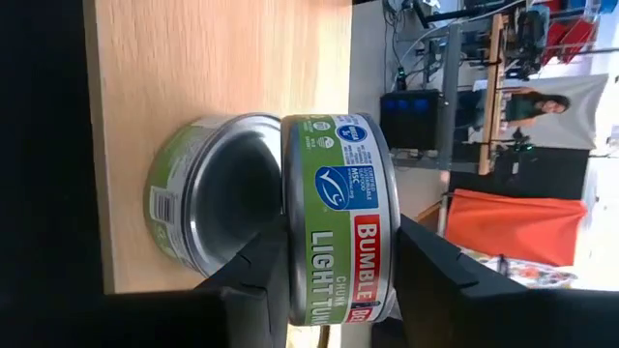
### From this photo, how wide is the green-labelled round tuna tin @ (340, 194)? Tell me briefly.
Maybe 32 mm.

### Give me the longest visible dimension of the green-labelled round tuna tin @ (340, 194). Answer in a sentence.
It's 66 mm long.

